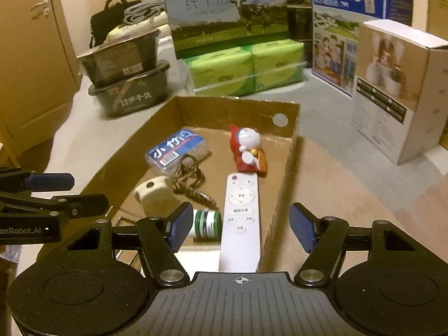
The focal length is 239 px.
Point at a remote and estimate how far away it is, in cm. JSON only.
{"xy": [240, 216], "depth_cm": 24.7}
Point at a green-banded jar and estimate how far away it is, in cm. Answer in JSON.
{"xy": [205, 224], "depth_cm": 23.1}
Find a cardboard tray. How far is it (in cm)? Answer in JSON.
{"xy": [235, 108], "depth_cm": 36.8}
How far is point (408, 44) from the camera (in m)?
0.215
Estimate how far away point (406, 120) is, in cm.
25.8
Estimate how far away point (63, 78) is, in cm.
127.1
